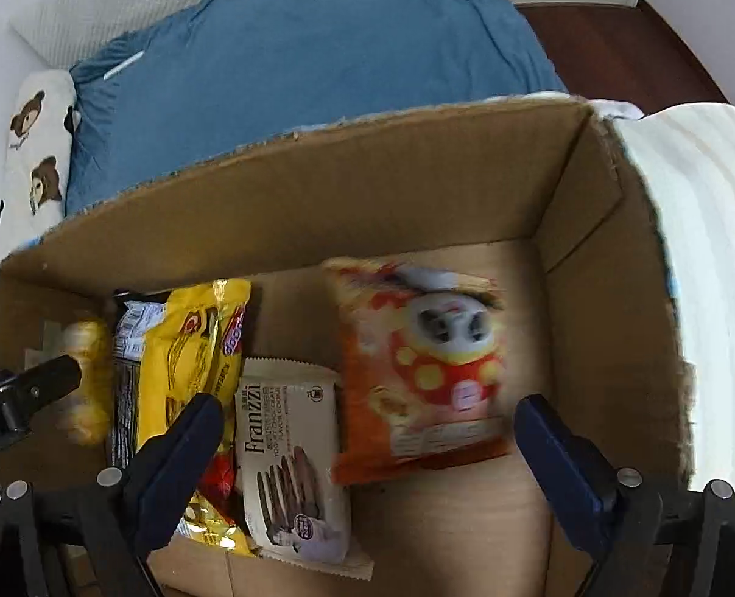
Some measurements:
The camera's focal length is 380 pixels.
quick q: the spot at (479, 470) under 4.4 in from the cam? No.
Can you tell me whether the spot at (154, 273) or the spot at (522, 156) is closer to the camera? spot at (522, 156)
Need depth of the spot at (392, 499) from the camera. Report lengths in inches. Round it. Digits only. 7
